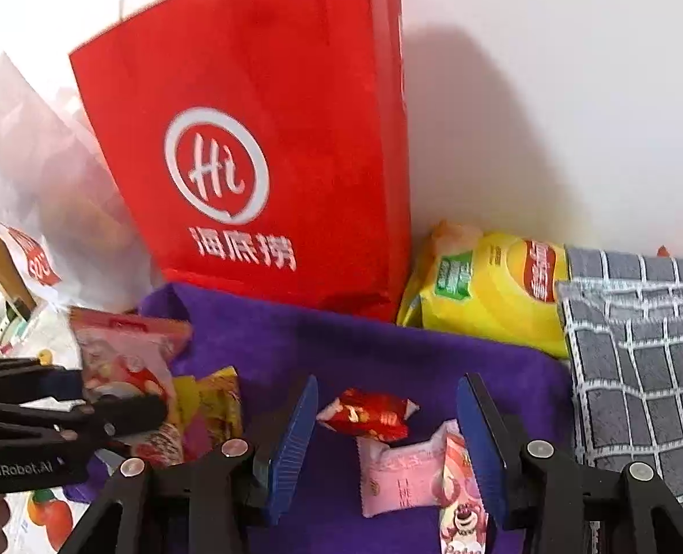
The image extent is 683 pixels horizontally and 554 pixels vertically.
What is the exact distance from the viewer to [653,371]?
0.182 m

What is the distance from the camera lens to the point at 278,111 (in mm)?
167

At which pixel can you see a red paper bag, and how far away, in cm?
(265, 158), 19.1 cm

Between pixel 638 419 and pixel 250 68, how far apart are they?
31.4 centimetres

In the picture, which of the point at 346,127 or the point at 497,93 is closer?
the point at 346,127

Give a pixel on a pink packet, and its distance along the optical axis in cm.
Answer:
(403,480), 18.2 cm

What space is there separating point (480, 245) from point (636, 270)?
140 mm

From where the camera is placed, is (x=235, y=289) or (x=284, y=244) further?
(x=235, y=289)

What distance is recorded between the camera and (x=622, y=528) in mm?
42

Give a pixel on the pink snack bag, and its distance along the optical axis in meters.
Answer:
(121, 354), 0.157 meters

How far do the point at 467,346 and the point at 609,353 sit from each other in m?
0.101

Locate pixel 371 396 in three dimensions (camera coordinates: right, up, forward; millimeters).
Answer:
(18, -73, 209)

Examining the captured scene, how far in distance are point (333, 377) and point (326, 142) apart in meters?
0.168

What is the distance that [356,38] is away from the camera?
127mm

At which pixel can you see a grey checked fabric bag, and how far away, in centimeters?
(668, 359), 18.2 centimeters

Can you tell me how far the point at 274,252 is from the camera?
0.244 metres

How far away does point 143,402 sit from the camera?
14.7cm

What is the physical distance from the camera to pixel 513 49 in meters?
0.205

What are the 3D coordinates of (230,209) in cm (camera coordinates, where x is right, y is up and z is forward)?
(-7.5, 4.6, 22.9)

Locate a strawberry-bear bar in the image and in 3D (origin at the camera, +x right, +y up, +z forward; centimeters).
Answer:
[461,543], at (6.1, -14.6, 14.5)

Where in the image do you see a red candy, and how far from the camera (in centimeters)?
(369, 414), 19.1 centimeters

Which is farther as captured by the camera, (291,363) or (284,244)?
(291,363)

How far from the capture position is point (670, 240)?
25.1 centimetres
